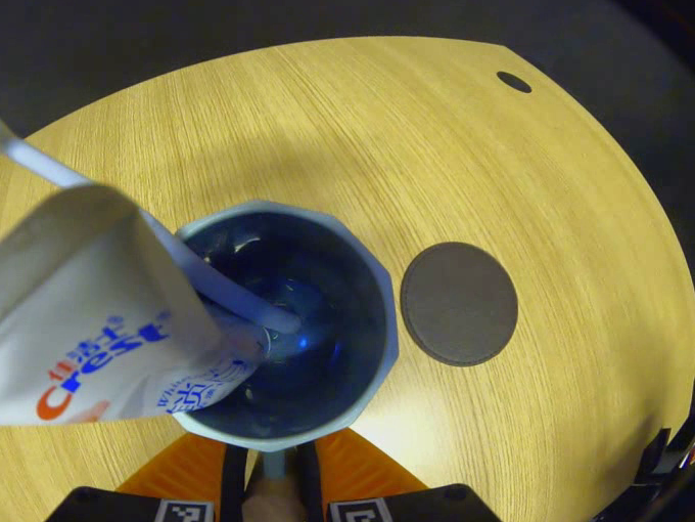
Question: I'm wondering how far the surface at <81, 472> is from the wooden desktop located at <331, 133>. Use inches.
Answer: The 3D distance between the wooden desktop located at <331, 133> and the surface at <81, 472> comes to 16.2 in.

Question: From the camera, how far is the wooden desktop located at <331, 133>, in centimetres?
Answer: In camera coordinates, the wooden desktop located at <331, 133> has a depth of 28.9 cm.

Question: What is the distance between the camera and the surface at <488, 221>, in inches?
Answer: Measured from the camera, the surface at <488, 221> is 10.7 in away.

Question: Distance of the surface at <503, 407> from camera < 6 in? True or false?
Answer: False.

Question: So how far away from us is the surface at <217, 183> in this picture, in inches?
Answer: The range from the camera to the surface at <217, 183> is 10.0 in.

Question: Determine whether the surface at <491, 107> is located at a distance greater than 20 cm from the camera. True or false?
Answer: True.

